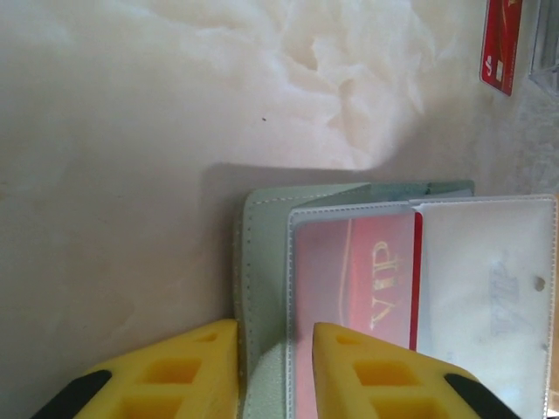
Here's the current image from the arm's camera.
Operator: Say the depth of the card holder at pixel (262, 262).
Robot: 3.6 in
Operator: Using depth, how far is pixel (84, 136) from the card holder at pixel (262, 262)?
Robot: 2.0 in
Operator: Which one is more in the foreground, the red card at pixel (376, 279) or pixel (185, 187)?
Robot: pixel (185, 187)
Operator: How far into the scene is pixel (141, 102), counting from the camera?
Robot: 2.9 in
